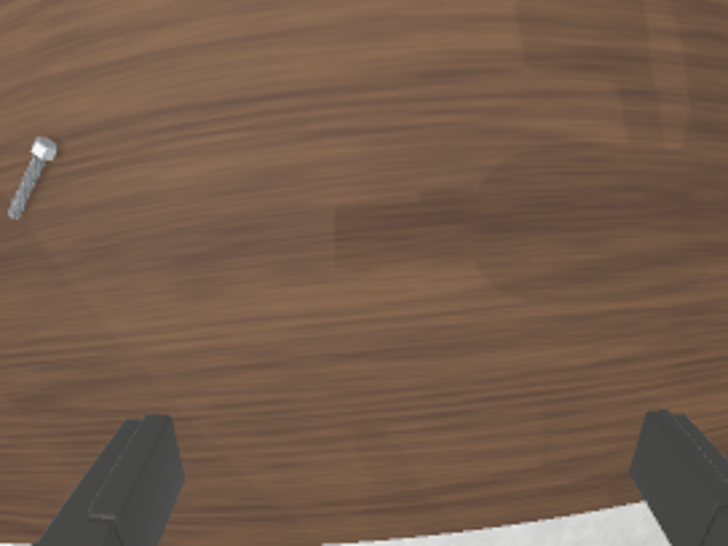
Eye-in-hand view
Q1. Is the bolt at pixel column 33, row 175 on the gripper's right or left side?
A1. left

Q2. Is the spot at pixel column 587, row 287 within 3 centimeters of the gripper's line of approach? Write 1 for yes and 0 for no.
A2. 0

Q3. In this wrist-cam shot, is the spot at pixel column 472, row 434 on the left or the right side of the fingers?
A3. right

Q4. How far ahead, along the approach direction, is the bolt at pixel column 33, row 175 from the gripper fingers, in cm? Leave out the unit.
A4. 10.2

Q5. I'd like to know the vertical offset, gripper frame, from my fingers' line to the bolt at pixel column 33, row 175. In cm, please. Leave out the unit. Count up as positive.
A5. 4.8

